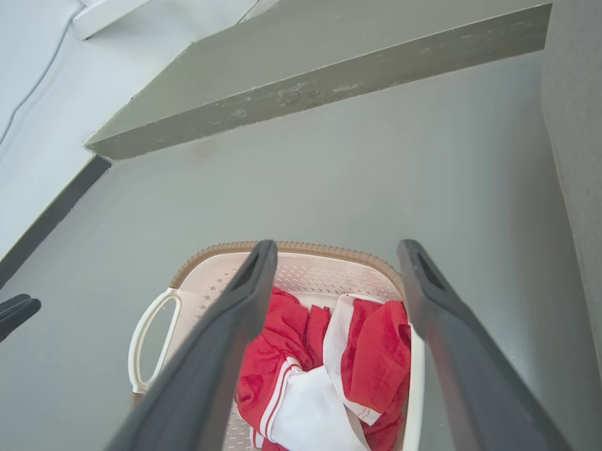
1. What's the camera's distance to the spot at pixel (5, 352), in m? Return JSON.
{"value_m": 0.741}
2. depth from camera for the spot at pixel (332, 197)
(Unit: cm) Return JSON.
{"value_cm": 48.4}
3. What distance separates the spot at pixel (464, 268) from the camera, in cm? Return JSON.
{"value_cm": 35.1}
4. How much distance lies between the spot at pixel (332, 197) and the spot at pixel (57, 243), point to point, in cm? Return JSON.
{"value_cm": 76.5}
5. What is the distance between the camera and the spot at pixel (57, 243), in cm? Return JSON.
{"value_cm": 82.7}
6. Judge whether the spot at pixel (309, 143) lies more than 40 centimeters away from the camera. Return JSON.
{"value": true}
